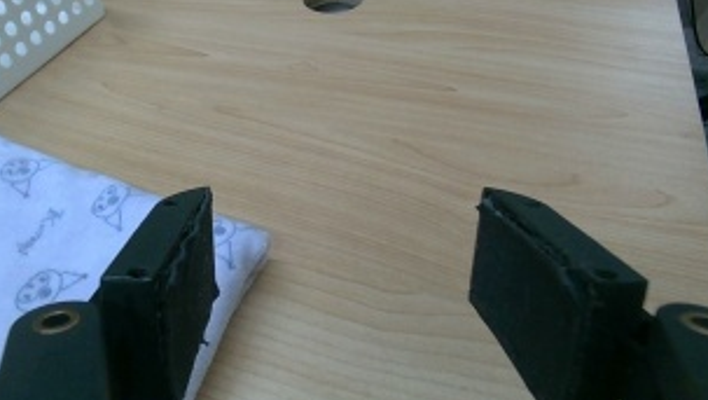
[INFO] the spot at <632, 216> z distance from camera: 25.7cm
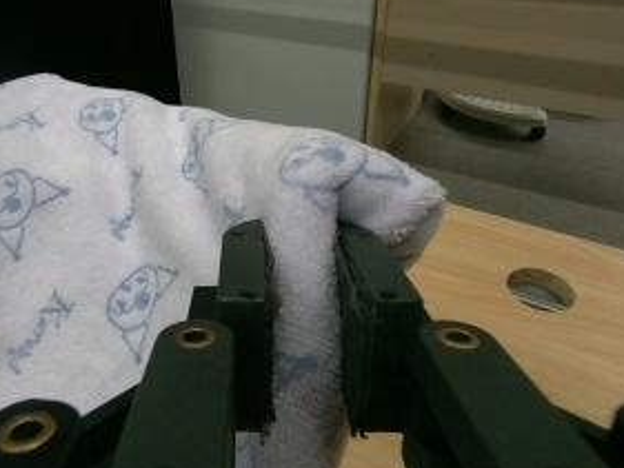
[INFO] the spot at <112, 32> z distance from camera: 119.2cm
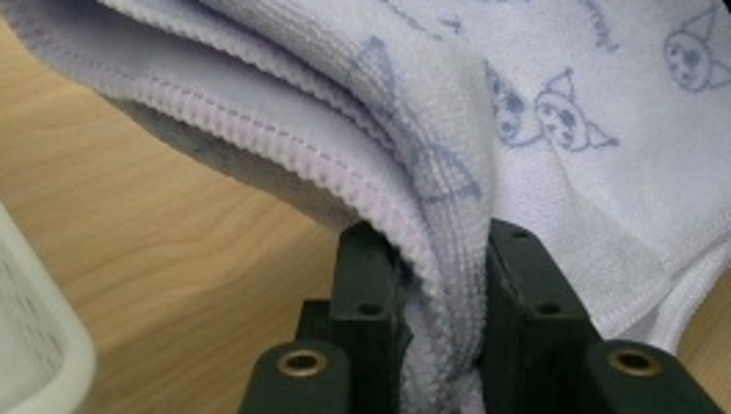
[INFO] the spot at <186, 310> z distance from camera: 24.9cm
